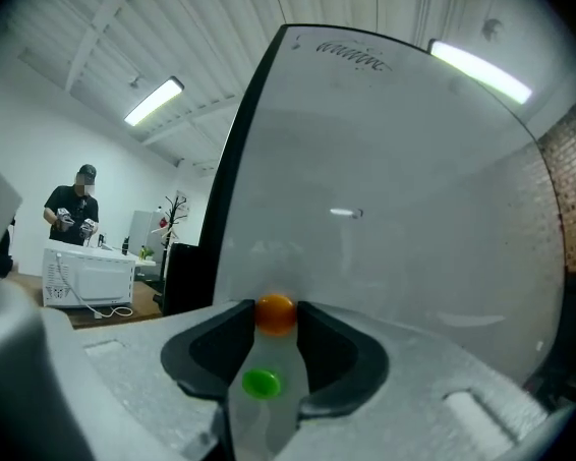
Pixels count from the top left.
**Question:** How far is the spot at pixel (350, 149) away from the whiteboard seen at (387, 188)? Answer in a sentence.
**Answer:** Measured in 3D, the distance from the spot at pixel (350, 149) to the whiteboard seen at (387, 188) is 42 millimeters.

**Question:** Find the distance between the orange magnet seen at (275, 312) and the camera. Answer in a sentence.
**Answer:** The orange magnet seen at (275, 312) is at a depth of 98 millimeters.

**Question:** Give the depth of the whiteboard seen at (387, 188) relative to the camera. Answer in a sentence.
**Answer:** From where the picture was taken, the whiteboard seen at (387, 188) is about 104 millimeters away.

